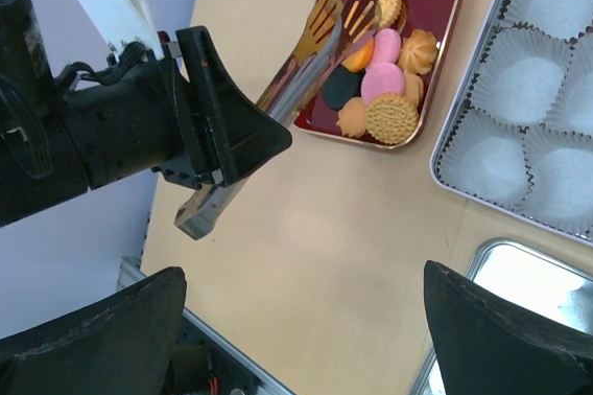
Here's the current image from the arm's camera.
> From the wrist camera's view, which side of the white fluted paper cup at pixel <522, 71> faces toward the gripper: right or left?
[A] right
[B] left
B
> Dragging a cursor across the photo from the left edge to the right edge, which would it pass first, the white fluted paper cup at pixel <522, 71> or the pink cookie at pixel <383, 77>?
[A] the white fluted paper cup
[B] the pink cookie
B
